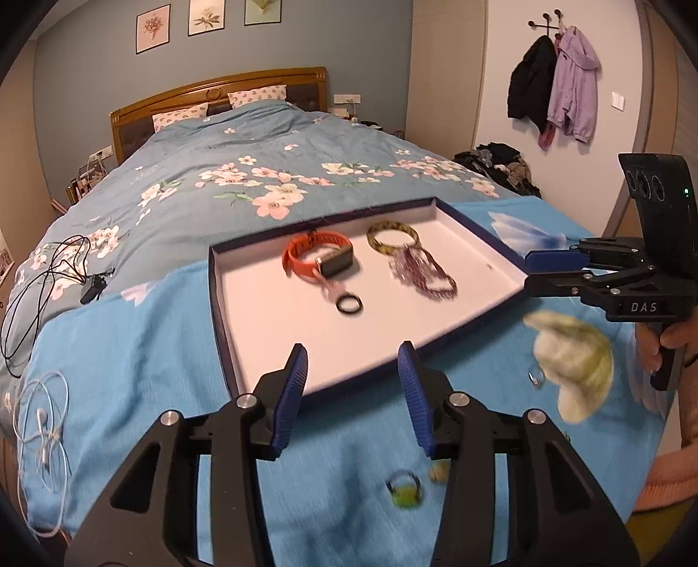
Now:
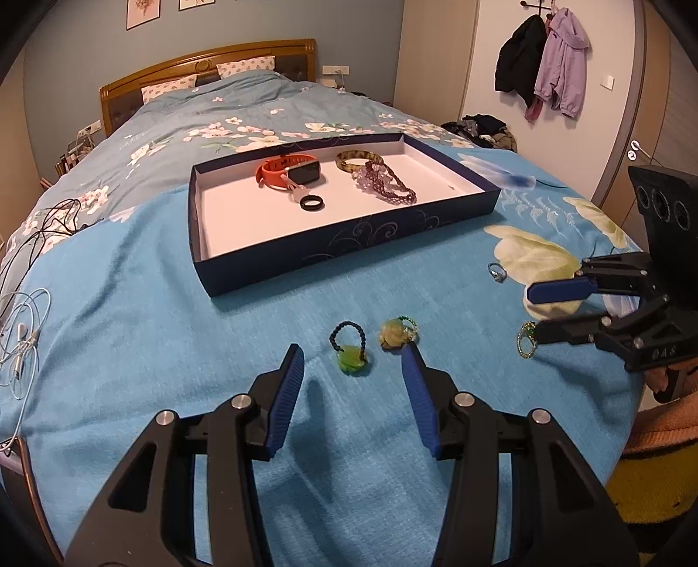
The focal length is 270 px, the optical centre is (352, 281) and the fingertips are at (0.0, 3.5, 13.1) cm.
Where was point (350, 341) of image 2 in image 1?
[404, 484]
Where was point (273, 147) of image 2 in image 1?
[299, 222]
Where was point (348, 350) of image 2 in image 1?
[403, 491]
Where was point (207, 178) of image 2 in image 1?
[227, 259]
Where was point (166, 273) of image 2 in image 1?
[195, 393]
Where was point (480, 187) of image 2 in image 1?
[520, 269]
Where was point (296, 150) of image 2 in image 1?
[323, 225]
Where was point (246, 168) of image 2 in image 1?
[270, 248]
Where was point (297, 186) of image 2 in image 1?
[331, 281]
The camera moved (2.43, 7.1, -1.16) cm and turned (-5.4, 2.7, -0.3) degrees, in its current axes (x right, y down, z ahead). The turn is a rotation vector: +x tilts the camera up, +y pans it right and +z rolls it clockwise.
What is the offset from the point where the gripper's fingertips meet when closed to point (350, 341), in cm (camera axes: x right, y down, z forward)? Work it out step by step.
In image 1: (404, 484)
Lens distortion: too large to triangulate
Estimated depth ≈ 15.2 cm
Right of the camera = (x - centre x) * depth / focal length = (350 - 352) * 15.2 / 270 = -0.1 cm
Down from the camera = (y - centre y) * depth / focal length = (341 - 281) * 15.2 / 270 = 3.4 cm
Offset = (right, down, depth) - fingertips = (-0.1, 3.4, 15.2) - (0.0, 3.5, 13.1) = (-0.1, -0.1, 2.1) cm
If I closed now, would that point be between the fingertips? no
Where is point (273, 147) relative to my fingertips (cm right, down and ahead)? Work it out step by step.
In image 1: (299, 222)
Lens distortion: too large to triangulate
Estimated depth ≈ 28.7 cm
Right of the camera ≈ -9.5 cm
Down from the camera ≈ -16.2 cm
Offset = (right, down, depth) - fingertips = (-9.5, -16.2, 28.7) - (0.0, 3.5, 13.1) = (-9.5, -19.7, 15.6) cm
If I closed now, would that point be between the fingertips? no
